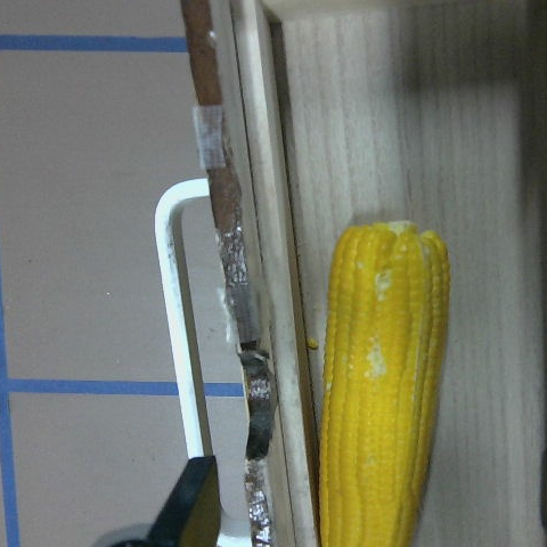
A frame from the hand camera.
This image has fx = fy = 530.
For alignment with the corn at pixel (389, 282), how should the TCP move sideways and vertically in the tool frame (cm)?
right: 0.9 cm, up: 4.9 cm
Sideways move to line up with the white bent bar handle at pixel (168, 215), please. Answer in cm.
left: 8.3 cm
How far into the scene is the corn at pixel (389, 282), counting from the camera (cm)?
21.1 cm
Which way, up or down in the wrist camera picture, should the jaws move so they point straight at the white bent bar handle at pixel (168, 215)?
up
